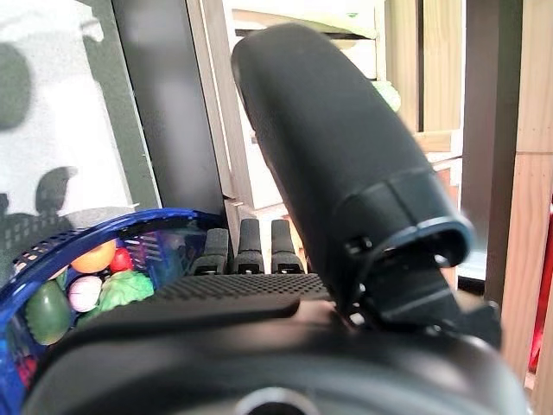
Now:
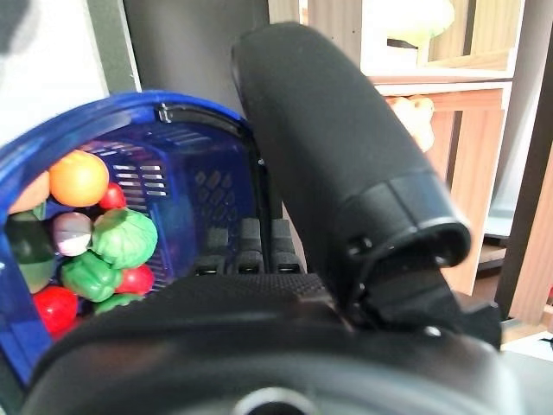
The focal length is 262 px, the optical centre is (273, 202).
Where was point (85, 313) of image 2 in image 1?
hidden
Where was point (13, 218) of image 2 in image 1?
[40, 286]
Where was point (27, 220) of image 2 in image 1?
[52, 287]
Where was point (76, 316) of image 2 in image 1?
hidden
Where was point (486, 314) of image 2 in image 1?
on the gripper
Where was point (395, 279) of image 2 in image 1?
on the gripper
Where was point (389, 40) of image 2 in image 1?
hidden
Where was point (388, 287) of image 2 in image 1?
on the gripper
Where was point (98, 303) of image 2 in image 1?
hidden
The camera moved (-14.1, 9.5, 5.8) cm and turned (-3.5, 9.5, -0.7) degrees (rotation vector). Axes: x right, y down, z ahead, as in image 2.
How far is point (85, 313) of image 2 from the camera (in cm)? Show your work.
Same point in image 1: hidden, so can't triangulate
Depth ~ 39.6 cm
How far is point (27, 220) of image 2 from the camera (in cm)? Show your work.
Same point in image 1: (52, 287)
Lens distortion: small
With the camera's turn undone = (52, 287) rotated by (3.5, -9.5, 0.7) degrees = (-31, 280)
Disparity in y = 280 - 220 = 60 px
Pixels from centre = 280 - 202 = 78 px
Depth = (focal length * move down - pixels from centre * move ahead) / disparity = (262 * 9.5 - 78 * 5.8) / 60 = (2489 - 452.4) / 60 = 2036.6 / 60 = 33.9 cm
